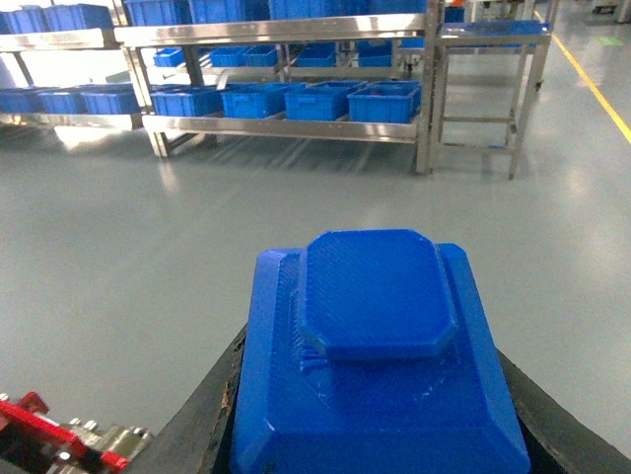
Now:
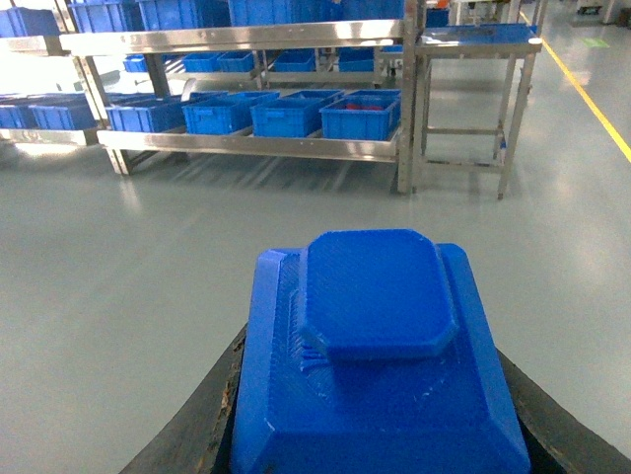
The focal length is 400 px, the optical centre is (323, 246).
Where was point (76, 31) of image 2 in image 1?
[129, 24]
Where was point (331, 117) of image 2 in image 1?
[358, 101]
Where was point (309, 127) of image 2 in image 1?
[336, 112]
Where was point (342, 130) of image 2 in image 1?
[368, 114]
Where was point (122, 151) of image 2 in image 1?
[162, 135]
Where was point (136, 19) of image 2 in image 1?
[185, 13]
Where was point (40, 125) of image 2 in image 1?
[90, 111]
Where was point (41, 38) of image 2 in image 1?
[99, 30]
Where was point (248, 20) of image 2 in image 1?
[286, 14]
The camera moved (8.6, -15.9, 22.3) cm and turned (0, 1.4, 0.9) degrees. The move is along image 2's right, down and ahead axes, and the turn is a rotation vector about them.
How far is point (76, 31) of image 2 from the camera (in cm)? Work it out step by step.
In image 1: (129, 24)
Lens distortion: small
Without the rotation = (129, 24) rotated by (0, -1.4, -0.9) degrees = (113, 24)
Disparity in x = 113 - 76 = 37 px
Pixels from centre = 113 - 323 = -210 px
Depth = (focal length * move right - pixels from centre * move ahead) / disparity = (400 * 8.6 - (-210) * 22.3) / 37 = (3440 - (-4683)) / 37 = 8123 / 37 = 219.5 cm
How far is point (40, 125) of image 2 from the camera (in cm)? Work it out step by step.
In image 1: (90, 111)
Lens distortion: small
Without the rotation = (90, 111) rotated by (0, -1.4, -0.9) degrees = (75, 113)
Disparity in x = 75 - 40 = 35 px
Pixels from centre = 75 - 323 = -248 px
Depth = (focal length * move right - pixels from centre * move ahead) / disparity = (400 * 8.6 - (-248) * 22.3) / 35 = (3440 - (-5530.4)) / 35 = 8970.4 / 35 = 256.3 cm
